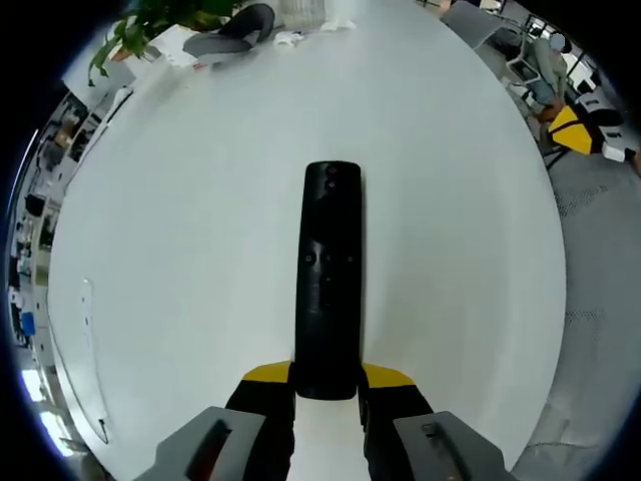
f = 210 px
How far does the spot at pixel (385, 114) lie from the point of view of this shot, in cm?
Around 15.4 cm.
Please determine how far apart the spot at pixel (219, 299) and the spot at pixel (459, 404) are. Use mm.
~197 mm
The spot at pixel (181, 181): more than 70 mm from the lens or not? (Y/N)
Y
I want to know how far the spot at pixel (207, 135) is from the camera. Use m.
Maybe 0.161 m.
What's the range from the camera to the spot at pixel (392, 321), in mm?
Roughly 126 mm from the viewpoint.
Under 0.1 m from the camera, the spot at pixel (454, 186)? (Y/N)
N
